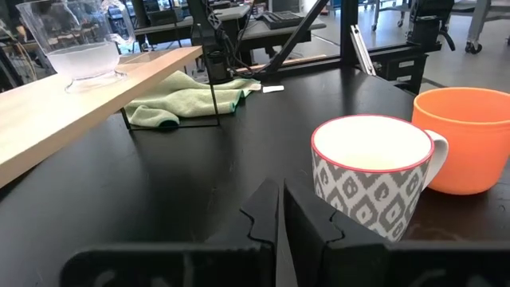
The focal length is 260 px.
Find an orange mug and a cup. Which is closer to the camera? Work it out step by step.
Orange mug: pixel (464, 112), depth ≈ 27.7 cm
Cup: pixel (378, 156), depth ≈ 17.0 cm
Comparison: 17.0 < 27.7
Closer to the camera: cup
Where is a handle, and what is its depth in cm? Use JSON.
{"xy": [440, 155], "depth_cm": 20.8}
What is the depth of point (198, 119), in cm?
53.4
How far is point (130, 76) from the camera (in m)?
0.313
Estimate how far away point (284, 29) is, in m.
1.062
